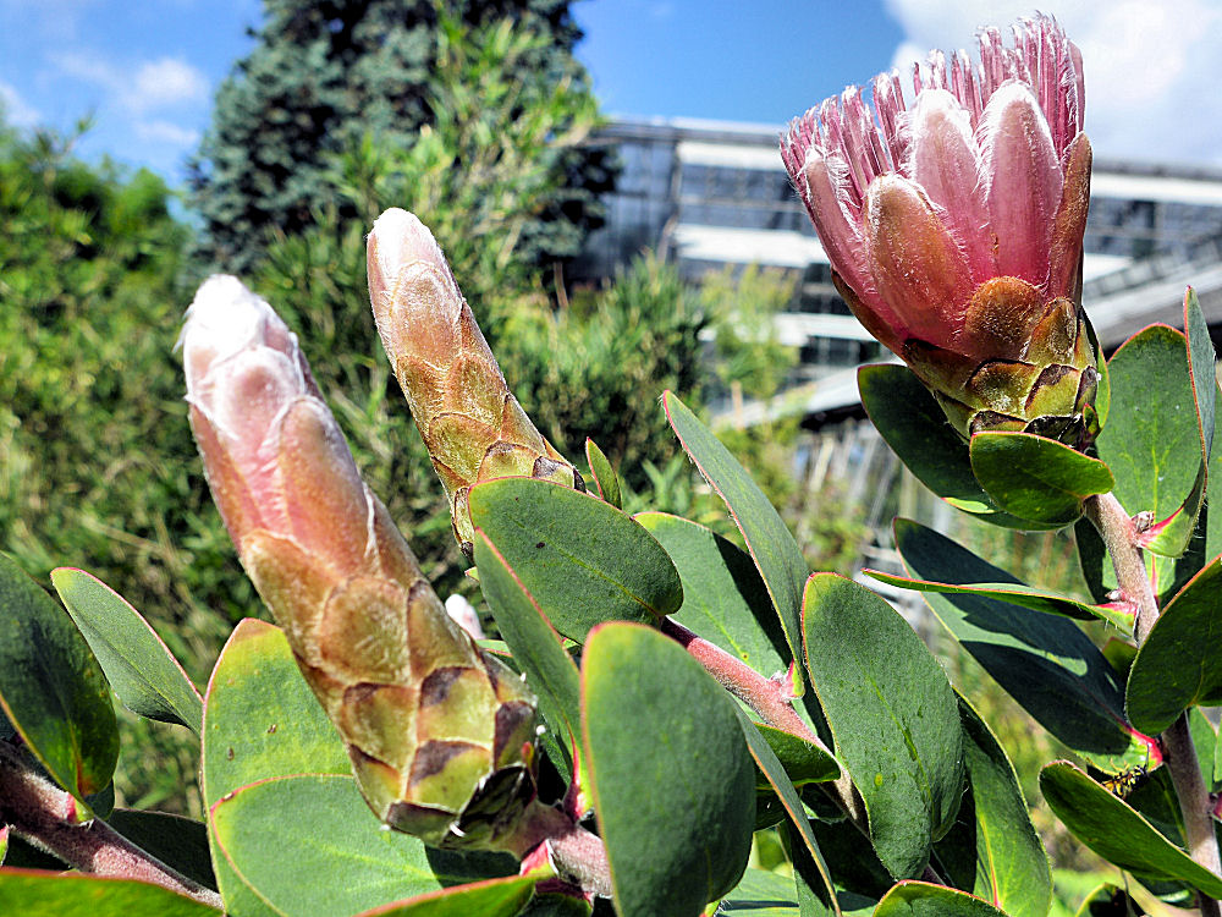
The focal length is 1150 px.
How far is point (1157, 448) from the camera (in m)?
0.29
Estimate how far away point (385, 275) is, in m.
0.23
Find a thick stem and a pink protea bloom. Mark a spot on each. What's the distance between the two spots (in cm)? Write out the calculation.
Thick stem: pixel (768, 708), depth ~ 24.1 cm
Pink protea bloom: pixel (964, 225), depth ~ 24.0 cm
Difference in the image plane ~ 10.9 cm
Depth difference = 24.1 - 24.0 = 0.1 cm
Total distance = sqrt(difference in the image plane**2 + depth difference**2) = sqrt(10.9**2 + 0.1**2) = 10.9 cm
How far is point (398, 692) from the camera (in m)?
0.18
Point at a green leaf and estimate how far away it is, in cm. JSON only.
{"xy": [886, 718], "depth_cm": 22.1}
